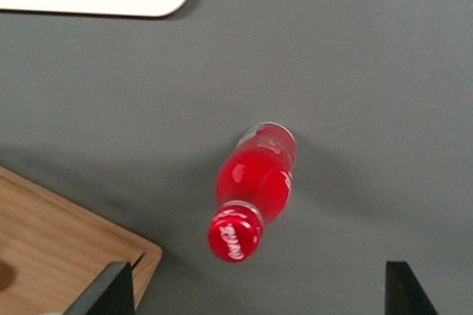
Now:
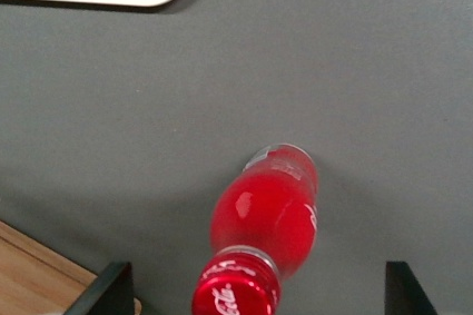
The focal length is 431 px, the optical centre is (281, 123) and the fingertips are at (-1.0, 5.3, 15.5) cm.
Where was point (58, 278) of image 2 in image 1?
[98, 232]
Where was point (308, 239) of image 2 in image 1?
[284, 196]
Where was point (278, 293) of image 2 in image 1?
[262, 230]
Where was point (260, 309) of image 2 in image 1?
[251, 239]
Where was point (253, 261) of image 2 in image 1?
[245, 210]
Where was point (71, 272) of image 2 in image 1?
[107, 227]
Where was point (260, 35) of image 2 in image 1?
[248, 36]
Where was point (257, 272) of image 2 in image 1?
[248, 217]
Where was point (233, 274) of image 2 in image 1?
[233, 218]
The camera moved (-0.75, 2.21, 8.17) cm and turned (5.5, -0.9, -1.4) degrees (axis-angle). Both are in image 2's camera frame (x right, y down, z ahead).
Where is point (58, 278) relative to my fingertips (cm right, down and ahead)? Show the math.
Same point in image 1: (98, 232)
Lens distortion: small
With the camera's turn undone = (98, 232) rotated by (-5.5, 0.9, 1.4) degrees = (98, 272)
Parallax in x = 98 - 58 = 40 px
Pixels from centre = 98 - 281 = -183 px
Depth = (focal length * move right - pixels from centre * move ahead) / parallax = (431 * (-0.75) - (-183) * 8.17) / 40 = (-323.25 - (-1495.11)) / 40 = 1171.86 / 40 = 29.3 cm
Right of the camera ≈ -15.3 cm
Down from the camera ≈ 10.7 cm
Offset = (right, down, depth) - fingertips = (-15.3, 10.7, 29.3) - (-1.0, 5.3, 15.5) = (-14.3, 5.4, 13.8) cm
Between the fingers? no
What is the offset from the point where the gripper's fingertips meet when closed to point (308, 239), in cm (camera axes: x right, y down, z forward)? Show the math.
Same point in image 1: (284, 196)
Lens distortion: small
With the camera's turn undone = (284, 196) rotated by (-5.5, 0.9, 1.4) degrees = (289, 240)
Parallax in x = 289 - 308 = -19 px
Pixels from centre = 289 - 281 = 8 px
Depth = (focal length * move right - pixels from centre * move ahead) / parallax = (431 * (-0.75) - 8 * 8.17) / (-19) = (-323.25 - 65.36) / (-19) = -388.61 / (-19) = 20.5 cm
Right of the camera = (x - centre x) * depth / focal length = (308 - 281) * 20.5 / 431 = 1.3 cm
Down from the camera = (y - centre y) * depth / focal length = (239 - 123) * 20.5 / 431 = 5.5 cm
Offset = (right, down, depth) - fingertips = (1.3, 5.5, 20.5) - (-1.0, 5.3, 15.5) = (2.3, 0.2, 5.0) cm
Between the fingers? no
